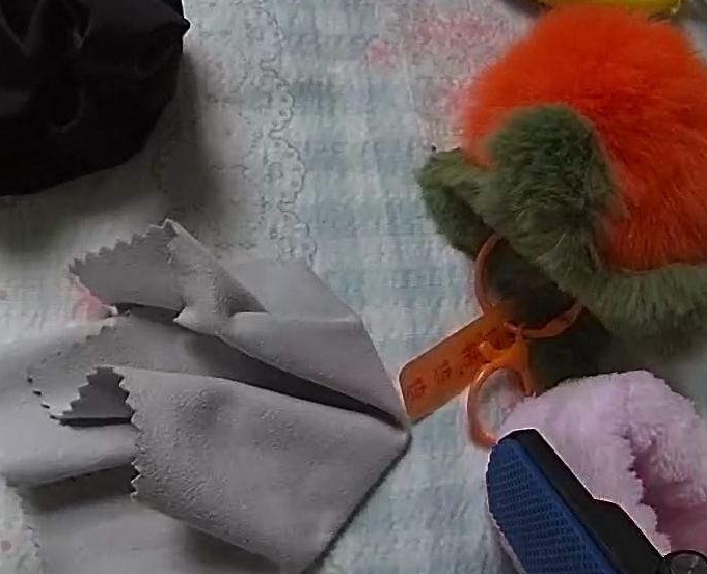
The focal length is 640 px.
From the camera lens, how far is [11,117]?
0.121 meters

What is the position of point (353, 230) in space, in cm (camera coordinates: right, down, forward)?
(0.0, -1.4, 15.9)

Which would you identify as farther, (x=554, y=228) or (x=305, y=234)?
(x=305, y=234)

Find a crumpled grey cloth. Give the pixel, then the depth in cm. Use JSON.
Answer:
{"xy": [213, 436], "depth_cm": 12.5}

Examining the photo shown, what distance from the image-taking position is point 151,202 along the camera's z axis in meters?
0.150

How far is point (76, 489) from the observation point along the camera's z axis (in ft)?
0.423

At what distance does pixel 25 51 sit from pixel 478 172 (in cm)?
10.6

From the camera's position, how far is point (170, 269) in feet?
0.445

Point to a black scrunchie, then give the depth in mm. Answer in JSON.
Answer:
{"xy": [62, 88], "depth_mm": 126}

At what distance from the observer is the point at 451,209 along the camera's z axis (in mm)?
160

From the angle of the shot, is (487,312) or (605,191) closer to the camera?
(605,191)

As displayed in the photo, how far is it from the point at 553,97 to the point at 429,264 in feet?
0.175

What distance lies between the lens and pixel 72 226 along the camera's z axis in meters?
0.145

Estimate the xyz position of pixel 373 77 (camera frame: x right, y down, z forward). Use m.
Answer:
(0.007, -0.058, 0.173)

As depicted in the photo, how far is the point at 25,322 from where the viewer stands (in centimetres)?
13.7

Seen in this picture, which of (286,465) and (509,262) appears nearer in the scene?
(286,465)

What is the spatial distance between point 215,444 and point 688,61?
0.136m

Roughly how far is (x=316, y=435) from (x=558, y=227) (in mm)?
68

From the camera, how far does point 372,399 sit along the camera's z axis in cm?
14.6
